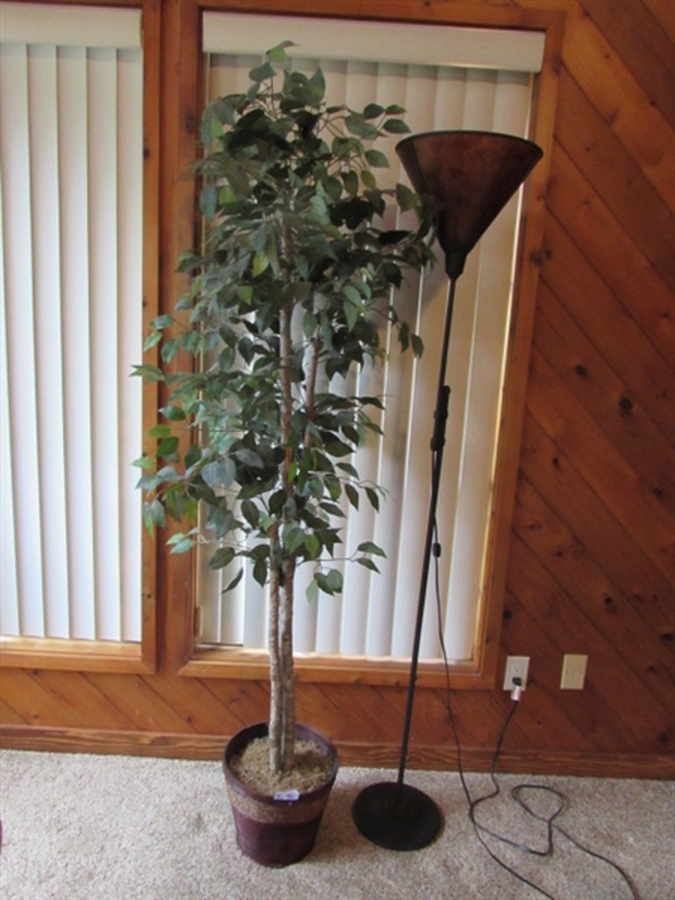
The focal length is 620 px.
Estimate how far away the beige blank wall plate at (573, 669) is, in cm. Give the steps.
Edges: (576, 654), (571, 690)
True size ≈ 10.8 cm
Size in pixels = √((576 - 571)² + (690 - 654)²) = 36 px
Depth = focal length · true size / size in pixels = 620 · 10.8 / 36 = 186.0 cm
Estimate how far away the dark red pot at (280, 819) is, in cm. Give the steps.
Edges: (265, 723), (265, 866)
True size ≈ 34.2 cm
Size in pixels = 866 - 723 = 143 px
Depth = focal length · true size / size in pixels = 620 · 34.2 / 143 = 148.3 cm
